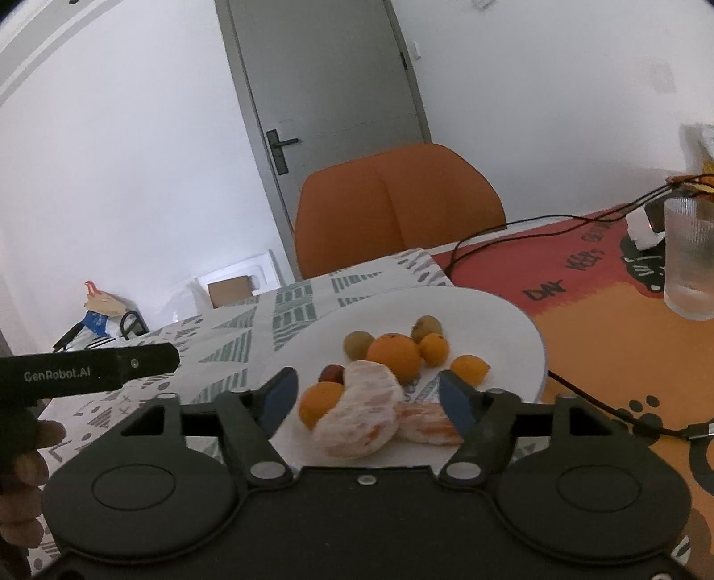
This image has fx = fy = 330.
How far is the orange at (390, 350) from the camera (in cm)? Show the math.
True span ≈ 4.0 cm
Edges: (375, 340), (419, 370)
Span in pixels = √((419 − 375)² + (370 − 340)²) = 53 px
Distance = focal length × true span ÷ span in pixels = 330 × 4.0 ÷ 53 = 24.9 cm
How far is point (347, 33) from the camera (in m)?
1.31
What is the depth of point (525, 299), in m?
0.32
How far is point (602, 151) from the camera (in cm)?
56.8
